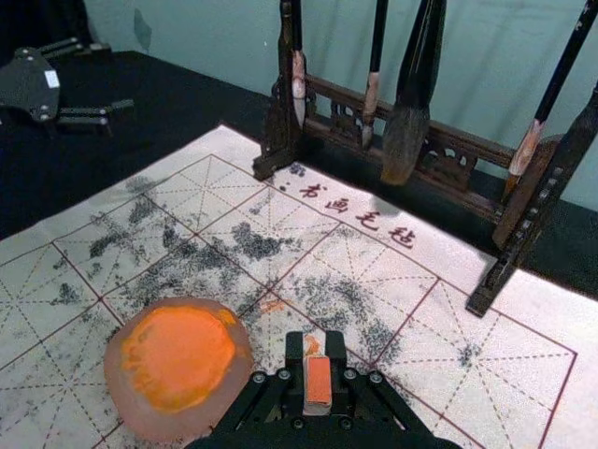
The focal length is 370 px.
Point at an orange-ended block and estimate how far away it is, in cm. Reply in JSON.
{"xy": [319, 365], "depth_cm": 13.2}
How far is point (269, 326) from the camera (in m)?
0.28
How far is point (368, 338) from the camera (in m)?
0.27
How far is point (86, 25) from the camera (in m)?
0.79
